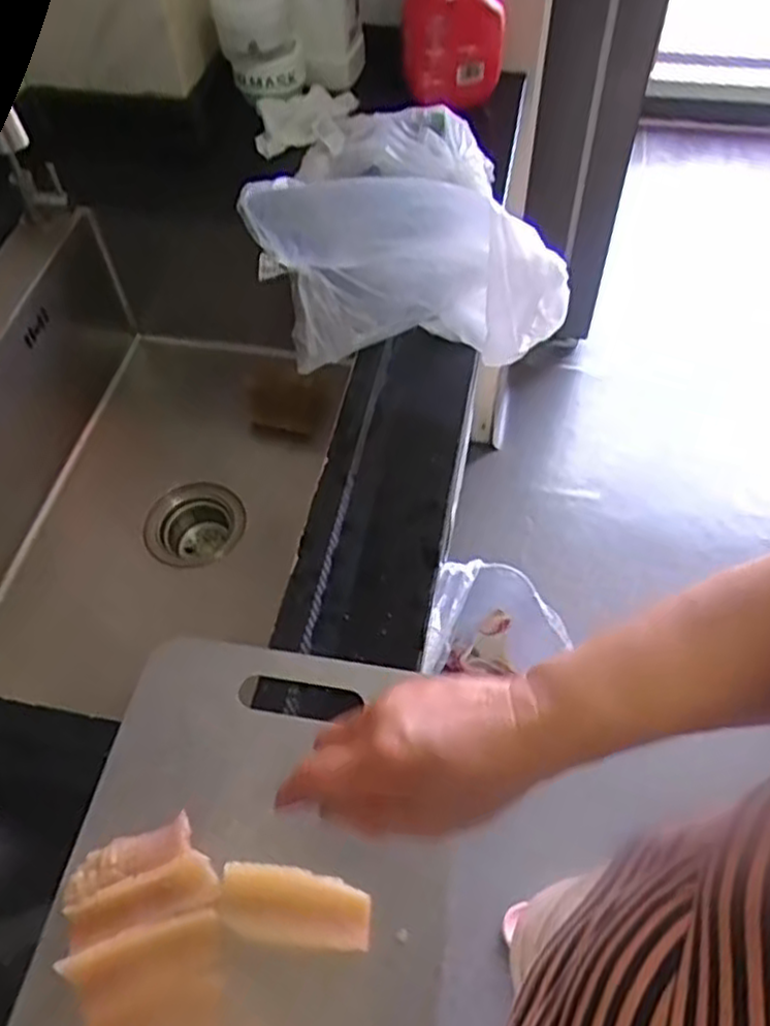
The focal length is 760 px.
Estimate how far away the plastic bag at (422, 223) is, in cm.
71.4
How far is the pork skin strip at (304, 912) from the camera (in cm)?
45.1
